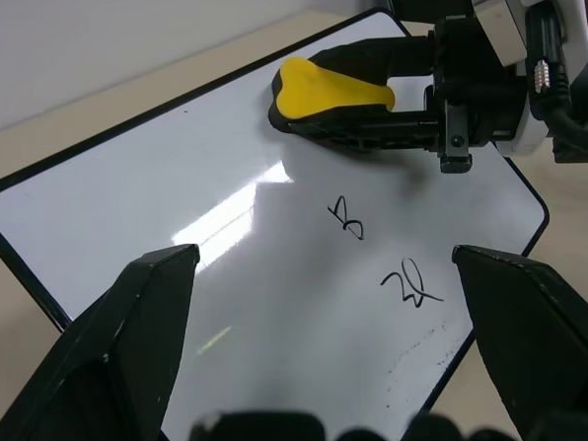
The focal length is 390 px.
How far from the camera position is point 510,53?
15.4 centimetres

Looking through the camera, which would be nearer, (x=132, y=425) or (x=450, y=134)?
(x=132, y=425)

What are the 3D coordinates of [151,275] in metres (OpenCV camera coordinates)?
(-0.027, 0.011, 0.074)

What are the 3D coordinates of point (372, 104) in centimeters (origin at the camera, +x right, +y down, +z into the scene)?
(3.8, -5.7, 19.1)

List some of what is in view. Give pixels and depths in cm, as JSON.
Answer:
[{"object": "eraser", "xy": [330, 86], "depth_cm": 19.7}]

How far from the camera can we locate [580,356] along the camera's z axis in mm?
61

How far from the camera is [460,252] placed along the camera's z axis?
105mm

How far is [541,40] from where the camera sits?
133 mm

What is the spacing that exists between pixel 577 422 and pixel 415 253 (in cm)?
16.1

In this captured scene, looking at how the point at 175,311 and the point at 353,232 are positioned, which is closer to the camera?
the point at 175,311

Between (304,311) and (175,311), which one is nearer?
(175,311)

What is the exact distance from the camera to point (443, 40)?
18.0 centimetres

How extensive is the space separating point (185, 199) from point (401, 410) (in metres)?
0.136

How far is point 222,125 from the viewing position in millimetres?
191

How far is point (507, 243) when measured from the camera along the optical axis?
236 millimetres

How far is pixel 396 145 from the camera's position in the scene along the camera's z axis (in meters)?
0.192

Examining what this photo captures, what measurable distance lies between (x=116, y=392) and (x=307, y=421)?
0.032 meters
